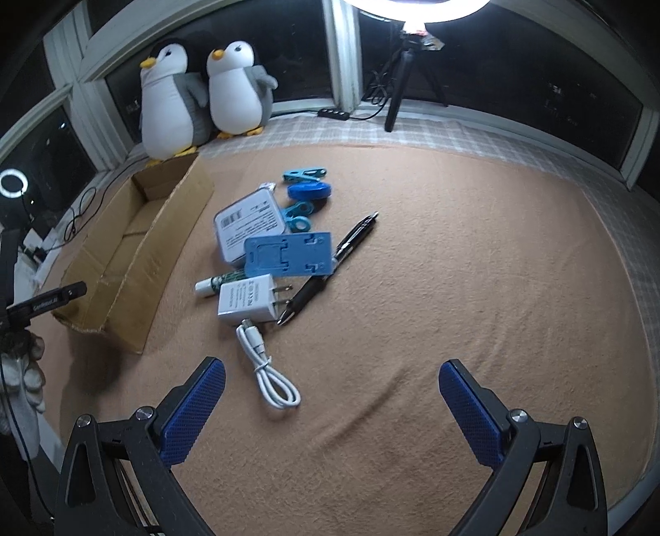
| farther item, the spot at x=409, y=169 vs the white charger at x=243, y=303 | spot at x=409, y=169 |
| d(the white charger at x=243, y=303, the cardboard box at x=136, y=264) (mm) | 117 |
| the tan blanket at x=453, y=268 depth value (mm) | 220 |
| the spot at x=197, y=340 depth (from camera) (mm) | 206 |
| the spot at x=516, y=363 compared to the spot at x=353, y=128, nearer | spot at x=516, y=363 |
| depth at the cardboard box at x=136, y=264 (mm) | 186 |
